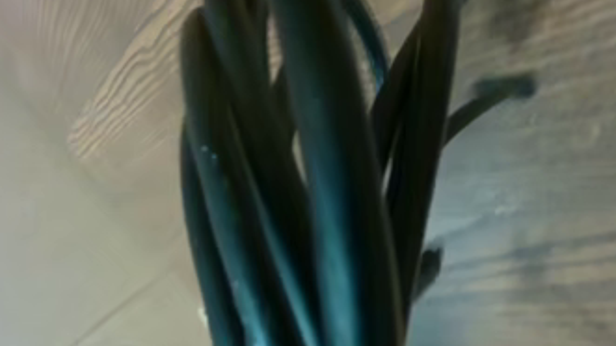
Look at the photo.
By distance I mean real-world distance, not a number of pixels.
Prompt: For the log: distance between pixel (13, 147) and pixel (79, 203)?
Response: 110 millimeters

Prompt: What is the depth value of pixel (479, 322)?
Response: 314 millimeters

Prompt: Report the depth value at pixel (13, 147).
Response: 856 millimeters

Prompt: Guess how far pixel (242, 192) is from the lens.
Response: 72 millimeters

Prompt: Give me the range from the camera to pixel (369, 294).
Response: 61 millimeters

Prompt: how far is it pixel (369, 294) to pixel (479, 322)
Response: 275 millimeters

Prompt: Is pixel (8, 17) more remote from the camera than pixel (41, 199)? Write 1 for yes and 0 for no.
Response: 0

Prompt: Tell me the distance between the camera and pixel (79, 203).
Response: 886 millimeters

